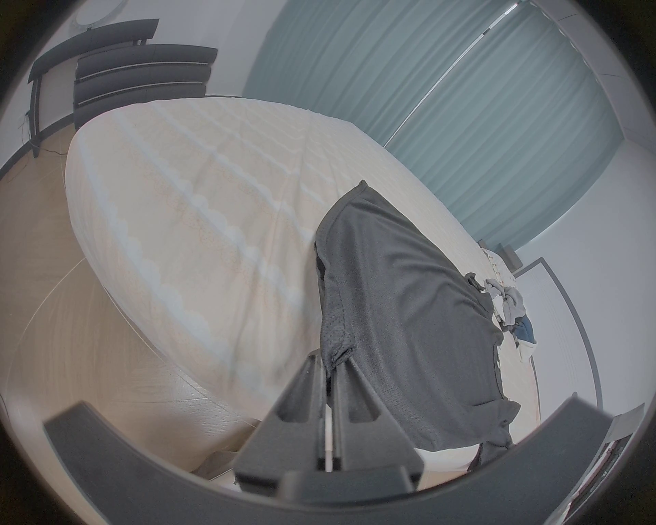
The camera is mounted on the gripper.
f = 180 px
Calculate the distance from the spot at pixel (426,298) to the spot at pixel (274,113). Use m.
The distance is about 0.596 meters.
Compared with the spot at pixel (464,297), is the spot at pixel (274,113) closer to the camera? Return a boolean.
false
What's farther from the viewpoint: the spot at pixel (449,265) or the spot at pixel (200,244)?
The spot at pixel (449,265) is farther.
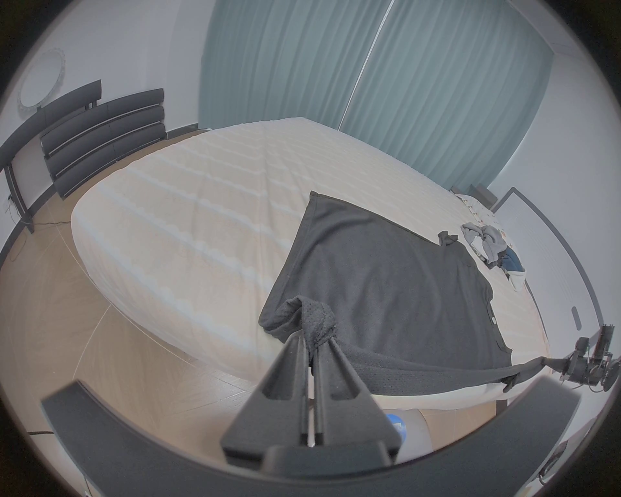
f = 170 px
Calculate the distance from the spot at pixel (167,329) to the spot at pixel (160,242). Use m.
The distance is about 0.116 meters.
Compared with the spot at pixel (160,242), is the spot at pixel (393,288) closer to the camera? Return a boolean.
false
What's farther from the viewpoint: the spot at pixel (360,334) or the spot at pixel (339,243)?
The spot at pixel (339,243) is farther.
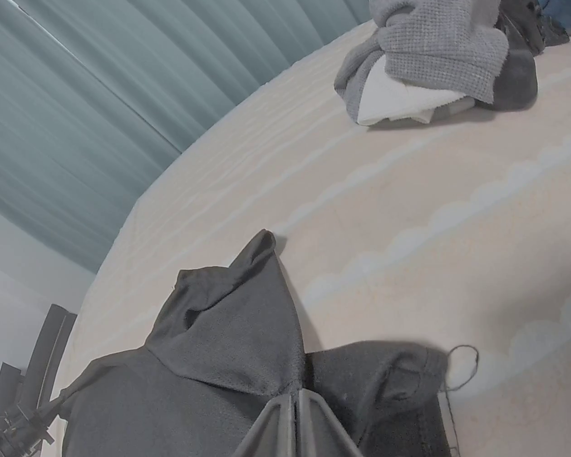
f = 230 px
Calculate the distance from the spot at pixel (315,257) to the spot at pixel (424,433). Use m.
The distance is about 0.116 meters.
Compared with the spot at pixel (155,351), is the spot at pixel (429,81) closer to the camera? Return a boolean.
true
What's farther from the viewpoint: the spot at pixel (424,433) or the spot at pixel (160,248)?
The spot at pixel (160,248) is farther.
